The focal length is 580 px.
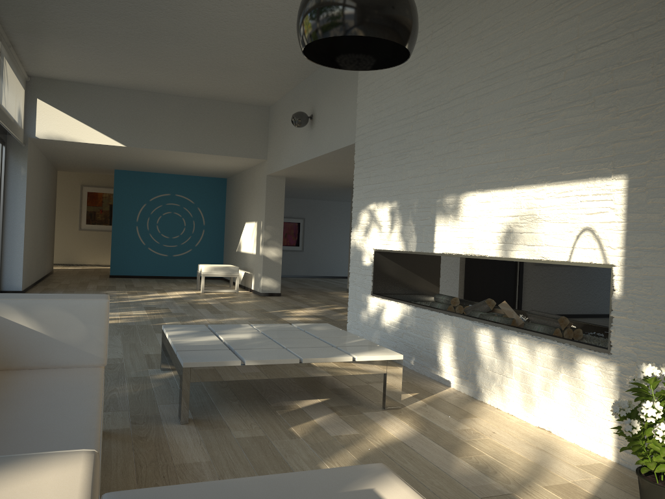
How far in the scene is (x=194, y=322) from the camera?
618cm

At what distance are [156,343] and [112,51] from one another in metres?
3.77

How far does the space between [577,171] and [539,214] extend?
324 mm

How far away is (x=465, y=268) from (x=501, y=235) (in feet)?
13.6

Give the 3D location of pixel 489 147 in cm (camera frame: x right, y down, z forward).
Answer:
(97, -58, 355)

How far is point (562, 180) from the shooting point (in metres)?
2.95

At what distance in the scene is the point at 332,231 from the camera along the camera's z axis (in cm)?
1454

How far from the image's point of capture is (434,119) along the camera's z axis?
4171mm

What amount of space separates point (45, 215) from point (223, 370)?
29.4 feet

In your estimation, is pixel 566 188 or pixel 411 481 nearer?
pixel 411 481

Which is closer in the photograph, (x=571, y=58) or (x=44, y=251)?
(x=571, y=58)

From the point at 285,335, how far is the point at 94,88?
245 inches

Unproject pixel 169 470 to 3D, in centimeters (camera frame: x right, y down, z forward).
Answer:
(-64, 90, 228)

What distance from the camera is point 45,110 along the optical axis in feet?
26.6

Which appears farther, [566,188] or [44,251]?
[44,251]

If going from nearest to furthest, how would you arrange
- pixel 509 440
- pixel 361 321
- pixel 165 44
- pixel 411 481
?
pixel 411 481 → pixel 509 440 → pixel 361 321 → pixel 165 44

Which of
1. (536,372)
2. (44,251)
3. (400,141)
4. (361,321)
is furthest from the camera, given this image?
(44,251)

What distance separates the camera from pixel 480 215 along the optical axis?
3580 millimetres

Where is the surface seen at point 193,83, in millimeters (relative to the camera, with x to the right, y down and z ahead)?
(-1934, -2212, 8035)

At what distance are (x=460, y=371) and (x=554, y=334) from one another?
0.70m

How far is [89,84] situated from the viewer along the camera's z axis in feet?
27.3

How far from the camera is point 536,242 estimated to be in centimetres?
311

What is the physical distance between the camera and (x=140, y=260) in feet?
38.9
